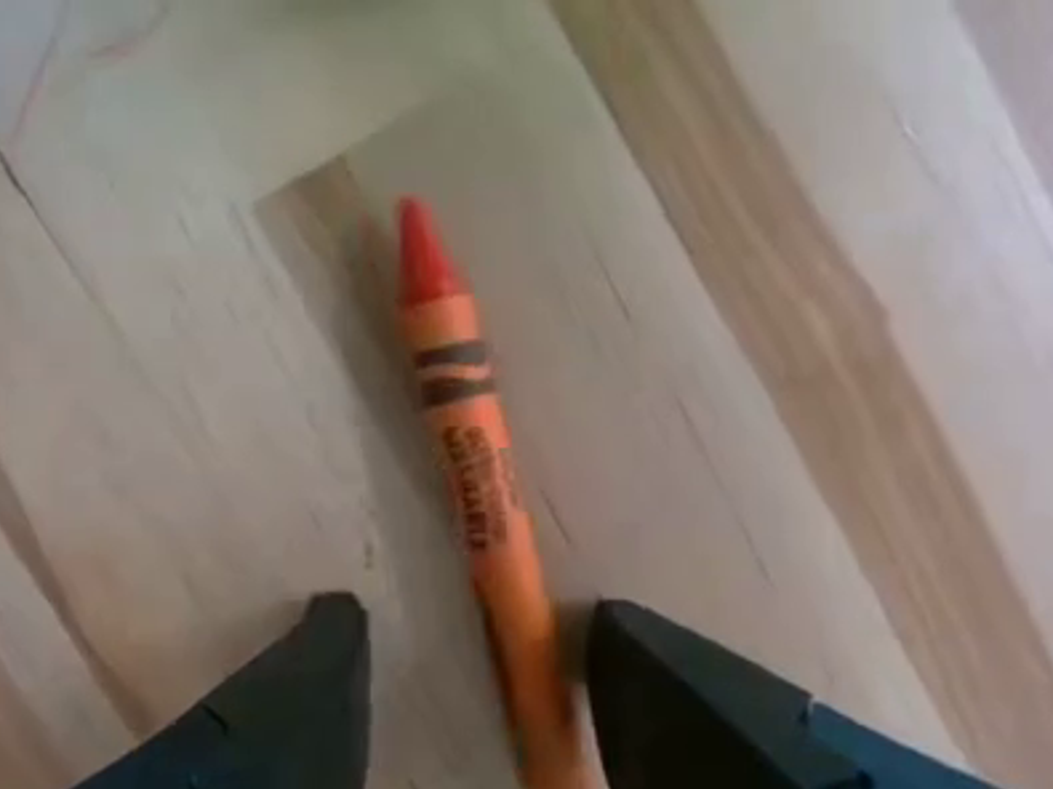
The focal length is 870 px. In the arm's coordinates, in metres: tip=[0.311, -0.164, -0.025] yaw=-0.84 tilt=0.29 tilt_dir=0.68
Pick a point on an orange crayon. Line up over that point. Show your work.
Orange crayon: pixel (483, 507)
Going straight down, the gripper lands at: (489, 626)
Offset right in the picture ≈ -0.003 m
Offset up in the picture ≈ 0.018 m
Picture right, in the arm's axes = (cos(yaw), sin(yaw)) = (cos(-0.84), sin(-0.84)) = (0.667, -0.745)
Picture up, in the arm's axes = (-sin(yaw), cos(yaw)) = (0.745, 0.667)
Move = offset right × picture right + offset up × picture up = -0.003 × (0.667, -0.745) + 0.018 × (0.745, 0.667) = (0.011, 0.014) m
Target = tip + move = (0.311, -0.164) + (0.011, 0.014) = (0.322, -0.150) m
Length of the move = √(0.011² + 0.014²) = 0.018 m
Lined up before the move (within 0.02 m)? 0.018 < 0.02, so yes
